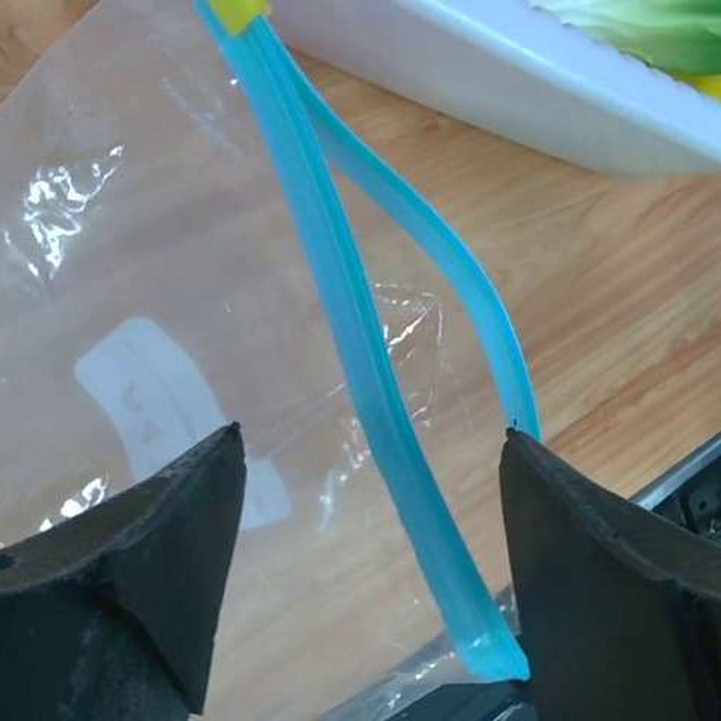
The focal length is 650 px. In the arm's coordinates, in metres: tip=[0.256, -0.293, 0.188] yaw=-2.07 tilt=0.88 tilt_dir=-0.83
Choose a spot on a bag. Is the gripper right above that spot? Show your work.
Bag: pixel (111, 296)
Where the gripper would land: (372, 442)
Error right in the picture ≈ -0.055 m
Error up in the picture ≈ 0.037 m
Picture right, in the arm's axes = (cos(yaw), sin(yaw)) = (cos(-2.07), sin(-2.07)) = (-0.479, -0.878)
Picture up, in the arm's axes = (-sin(yaw), cos(yaw)) = (0.878, -0.479)
Move = error right · picture right + error up · picture up = -0.055 · (-0.479, -0.878) + 0.037 · (0.878, -0.479) = (0.059, 0.031) m
New position = tip + move = (0.256, -0.293) + (0.059, 0.031) = (0.315, -0.262) m
Distance to move = √(0.059² + 0.031²) = 0.067 m
Lined up (within 0.02 m)? 0.067 ≥ 0.02, so no
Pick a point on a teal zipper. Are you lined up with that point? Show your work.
Teal zipper: pixel (280, 90)
Where the gripper would land: (372, 442)
Error right in the picture ≈ -0.020 m
Error up in the picture ≈ 0.078 m
Picture right, in the arm's axes = (cos(yaw), sin(yaw)) = (cos(-2.07), sin(-2.07)) = (-0.479, -0.878)
Picture up, in the arm's axes = (-sin(yaw), cos(yaw)) = (0.878, -0.479)
Move = error right · picture right + error up · picture up = -0.020 · (-0.479, -0.878) + 0.078 · (0.878, -0.479) = (0.078, -0.020) m
New position = tip + move = (0.256, -0.293) + (0.078, -0.020) = (0.334, -0.313) m
Distance to move = √(0.078² + (-0.020)²) = 0.081 m
Lined up (within 0.02 m)? 0.081 ≥ 0.02, so no
